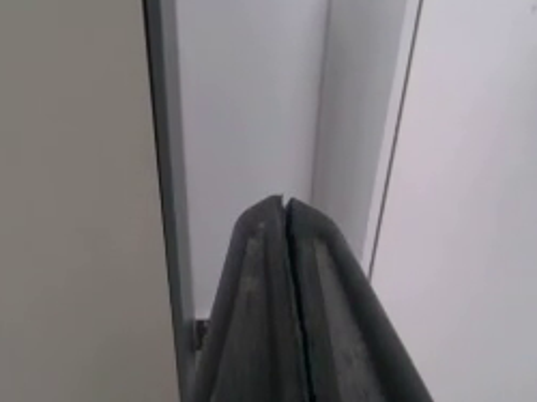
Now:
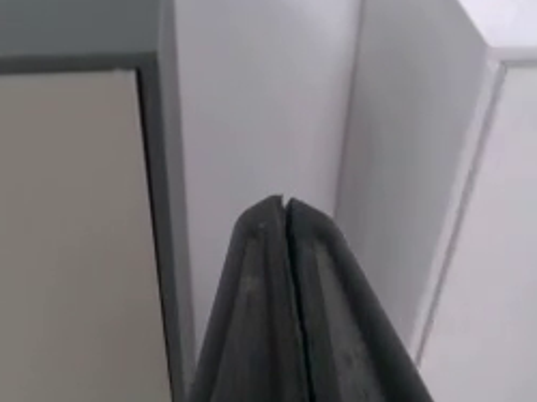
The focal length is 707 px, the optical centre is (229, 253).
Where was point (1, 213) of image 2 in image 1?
[30, 95]
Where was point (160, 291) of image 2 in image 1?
[158, 170]
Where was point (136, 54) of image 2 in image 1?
out of view
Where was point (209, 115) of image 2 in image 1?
[201, 52]
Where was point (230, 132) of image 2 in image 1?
[220, 68]
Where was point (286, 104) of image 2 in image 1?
[269, 42]
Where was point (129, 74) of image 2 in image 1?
out of view
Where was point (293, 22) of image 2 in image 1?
out of view
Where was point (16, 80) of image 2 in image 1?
out of view
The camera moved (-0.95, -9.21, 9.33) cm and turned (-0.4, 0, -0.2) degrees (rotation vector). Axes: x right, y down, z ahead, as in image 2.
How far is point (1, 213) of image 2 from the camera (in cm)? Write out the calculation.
Same point in image 1: (30, 95)
Lens distortion: small
With the camera's turn undone = (30, 95) rotated by (0.4, 0, 0.2) degrees = (30, 89)
Parallax in y = 89 − 213 = -124 px
Pixels from centre = 89 − 253 = -164 px
Depth = (focal length × move down − pixels from centre × move ahead) ÷ parallax = (707 × (-9.21) − (-164) × 9.33) ÷ (-124) = (-6511.47 − (-1530.12)) ÷ (-124) = -4981.35 ÷ (-124) = 40.2 cm
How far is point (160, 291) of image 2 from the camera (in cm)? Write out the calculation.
Same point in image 1: (158, 170)
Lens distortion: small
With the camera's turn undone = (158, 170) rotated by (0.4, 0, 0.2) degrees = (158, 165)
Parallax in y = 165 − 291 = -126 px
Pixels from centre = 165 − 253 = -88 px
Depth = (focal length × move down − pixels from centre × move ahead) ÷ parallax = (707 × (-9.21) − (-88) × 9.33) ÷ (-126) = (-6511.47 − (-821.04)) ÷ (-126) = -5690.43 ÷ (-126) = 45.2 cm
